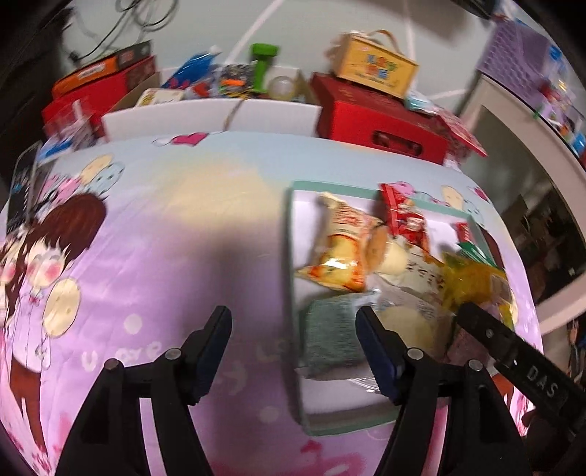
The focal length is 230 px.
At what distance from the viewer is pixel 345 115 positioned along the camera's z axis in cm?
36.7

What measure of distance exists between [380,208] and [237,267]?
182mm

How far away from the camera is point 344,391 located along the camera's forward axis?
15.3 cm

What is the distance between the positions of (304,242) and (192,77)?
21.12 inches

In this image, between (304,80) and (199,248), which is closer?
(199,248)

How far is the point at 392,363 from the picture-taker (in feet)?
0.227

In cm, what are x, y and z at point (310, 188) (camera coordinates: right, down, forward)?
(2.0, -6.8, 23.6)

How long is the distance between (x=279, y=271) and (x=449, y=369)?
0.519ft

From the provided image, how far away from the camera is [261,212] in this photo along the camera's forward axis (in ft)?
0.759

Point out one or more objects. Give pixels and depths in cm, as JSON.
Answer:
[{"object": "green packet", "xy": [331, 333], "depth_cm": 13.6}]

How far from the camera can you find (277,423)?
5.23 inches

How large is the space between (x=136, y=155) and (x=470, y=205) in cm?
56.5

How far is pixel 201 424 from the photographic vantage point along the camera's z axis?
0.121 meters

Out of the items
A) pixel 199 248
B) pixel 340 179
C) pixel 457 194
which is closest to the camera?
pixel 199 248

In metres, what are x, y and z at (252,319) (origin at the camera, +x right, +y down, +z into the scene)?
(-0.031, 0.054, 0.174)

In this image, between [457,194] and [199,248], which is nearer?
[199,248]

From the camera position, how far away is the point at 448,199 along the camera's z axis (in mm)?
317

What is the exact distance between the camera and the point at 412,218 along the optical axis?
209 millimetres
